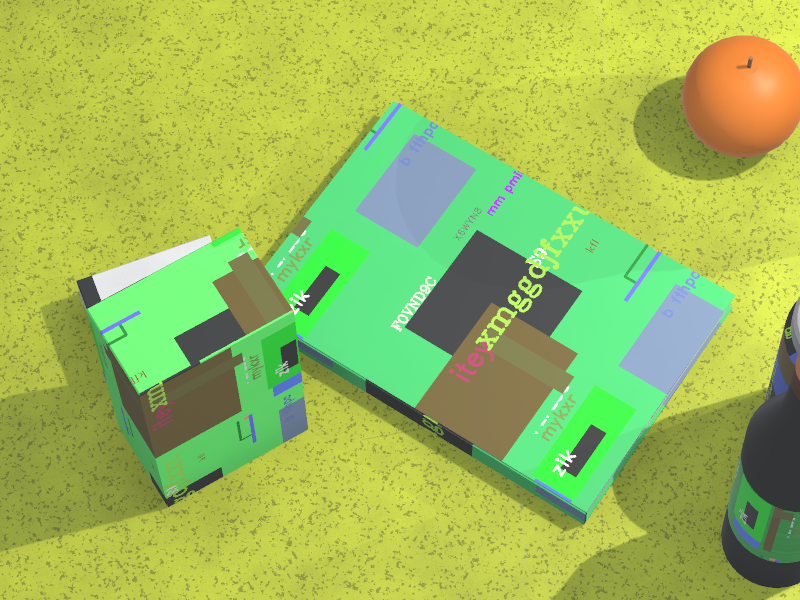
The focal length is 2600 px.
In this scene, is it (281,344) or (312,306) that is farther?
(312,306)

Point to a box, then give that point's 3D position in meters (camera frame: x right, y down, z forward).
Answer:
(201, 365), at (-0.105, 0.035, 1.377)

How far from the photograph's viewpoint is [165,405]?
4.568 feet

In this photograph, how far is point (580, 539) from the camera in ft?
4.90

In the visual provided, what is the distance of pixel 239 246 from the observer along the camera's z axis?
4.602ft

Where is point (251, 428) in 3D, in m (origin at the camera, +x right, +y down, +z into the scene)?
(-0.084, 0.073, 1.479)

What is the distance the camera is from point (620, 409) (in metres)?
1.51

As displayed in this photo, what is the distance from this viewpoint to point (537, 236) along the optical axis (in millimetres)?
1561

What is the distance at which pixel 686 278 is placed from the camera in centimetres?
154.7

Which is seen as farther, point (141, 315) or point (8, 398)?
point (8, 398)

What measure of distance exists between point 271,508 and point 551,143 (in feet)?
0.96

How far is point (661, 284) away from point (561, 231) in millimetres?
69

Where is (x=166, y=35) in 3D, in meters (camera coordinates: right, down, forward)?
(-0.148, -0.168, 1.649)

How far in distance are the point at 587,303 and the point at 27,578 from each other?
36.4cm

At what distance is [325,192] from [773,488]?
1.192 feet

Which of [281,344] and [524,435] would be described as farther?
[524,435]

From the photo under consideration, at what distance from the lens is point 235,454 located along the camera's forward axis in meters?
1.50

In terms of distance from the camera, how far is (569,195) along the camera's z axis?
5.226 ft
